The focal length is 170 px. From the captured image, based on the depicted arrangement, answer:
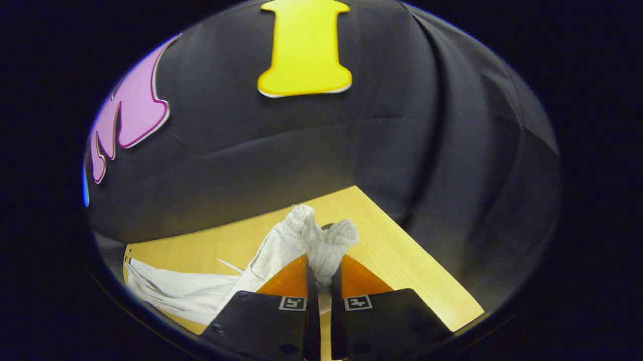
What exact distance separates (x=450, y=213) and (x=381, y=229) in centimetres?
21.9

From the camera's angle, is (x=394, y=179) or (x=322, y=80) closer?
(x=322, y=80)

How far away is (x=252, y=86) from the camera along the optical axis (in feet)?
0.660

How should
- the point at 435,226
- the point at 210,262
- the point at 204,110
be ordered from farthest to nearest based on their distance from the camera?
the point at 435,226, the point at 210,262, the point at 204,110

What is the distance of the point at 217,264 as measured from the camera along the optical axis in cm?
26.1

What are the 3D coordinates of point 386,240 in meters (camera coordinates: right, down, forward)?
(0.133, 0.134, 0.299)

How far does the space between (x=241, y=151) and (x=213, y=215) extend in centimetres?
21.1

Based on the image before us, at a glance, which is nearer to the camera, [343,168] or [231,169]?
[231,169]

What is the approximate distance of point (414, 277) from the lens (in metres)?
0.203

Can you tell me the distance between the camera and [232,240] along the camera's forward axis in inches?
13.23

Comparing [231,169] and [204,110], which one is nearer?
[204,110]

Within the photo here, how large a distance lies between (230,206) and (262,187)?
0.101 metres

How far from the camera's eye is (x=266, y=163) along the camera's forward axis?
0.317 m

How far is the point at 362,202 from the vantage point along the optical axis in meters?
0.429

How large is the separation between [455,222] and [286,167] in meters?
0.474

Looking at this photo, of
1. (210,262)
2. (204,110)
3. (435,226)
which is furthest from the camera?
(435,226)

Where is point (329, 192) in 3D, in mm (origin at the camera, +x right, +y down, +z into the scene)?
(22, 28, 481)

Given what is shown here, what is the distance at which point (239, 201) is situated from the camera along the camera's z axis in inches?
13.57

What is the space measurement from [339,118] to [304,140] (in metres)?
0.097

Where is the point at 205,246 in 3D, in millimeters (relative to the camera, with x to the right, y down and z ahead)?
(-308, 187, 309)

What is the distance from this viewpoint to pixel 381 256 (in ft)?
0.867

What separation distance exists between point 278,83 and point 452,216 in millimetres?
536

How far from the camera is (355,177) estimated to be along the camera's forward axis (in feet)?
1.591
